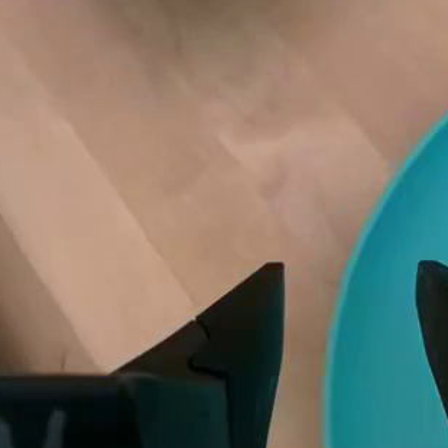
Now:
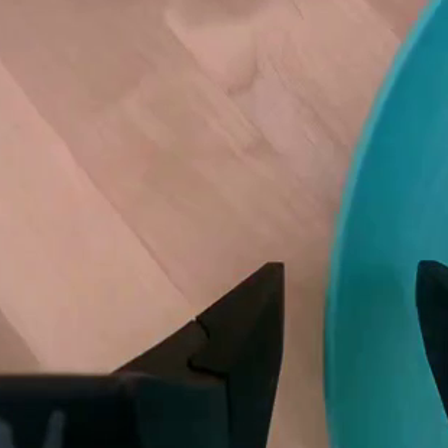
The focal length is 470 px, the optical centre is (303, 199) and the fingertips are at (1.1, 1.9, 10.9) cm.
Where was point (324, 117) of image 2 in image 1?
[331, 219]
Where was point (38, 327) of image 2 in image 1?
[107, 352]
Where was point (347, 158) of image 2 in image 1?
[349, 248]
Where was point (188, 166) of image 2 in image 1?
[229, 245]
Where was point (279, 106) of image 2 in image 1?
[299, 208]
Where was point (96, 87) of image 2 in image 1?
[162, 179]
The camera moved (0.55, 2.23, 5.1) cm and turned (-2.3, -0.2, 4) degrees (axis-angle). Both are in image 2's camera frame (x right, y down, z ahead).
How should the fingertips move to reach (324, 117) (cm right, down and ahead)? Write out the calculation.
Same point in image 1: (331, 219)
Lens distortion: small
Without the rotation = (331, 219) rotated by (2.3, 0.2, -4) degrees = (333, 198)
Shift in y = 198 - 117 = 81 px
Pixels from centre = 198 - 199 = -1 px
Depth = (focal length × move down - pixels from centre × move ahead) / shift = (470 × 2.23 - (-1) × 5.1) / 81 = (1048.1 - (-5.1)) / 81 = 1053.2 / 81 = 13.0 cm
Right of the camera = (x - centre x) × depth / focal length = (324 - 303) × 13.0 / 470 = 0.6 cm
Down from the camera = (y - centre y) × depth / focal length = (117 - 199) × 13.0 / 470 = -2.3 cm
Offset = (right, down, depth) - fingertips = (0.6, -2.3, 13.0) - (1.1, 1.9, 10.9) = (-0.5, -4.2, 2.1) cm
Between the fingers? no
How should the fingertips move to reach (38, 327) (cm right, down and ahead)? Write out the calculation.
Same point in image 1: (107, 352)
Lens distortion: small
Without the rotation = (107, 352) rotated by (2.3, 0.2, -4) degrees = (122, 344)
Shift in x = 122 - 38 = 84 px
Pixels from centre = 122 - 303 = -181 px
Depth = (focal length × move right - pixels from centre × move ahead) / shift = (470 × 0.55 - (-181) × 5.1) / 84 = (258.5 - (-923.1)) / 84 = 1181.6 / 84 = 14.1 cm
Right of the camera = (x - centre x) × depth / focal length = (38 - 303) × 14.1 / 470 = -8.0 cm
Down from the camera = (y - centre y) × depth / focal length = (327 - 199) × 14.1 / 470 = 3.8 cm
Offset = (right, down, depth) - fingertips = (-8.0, 3.8, 14.1) - (1.1, 1.9, 10.9) = (-9.1, 1.9, 3.2) cm
Between the fingers? no
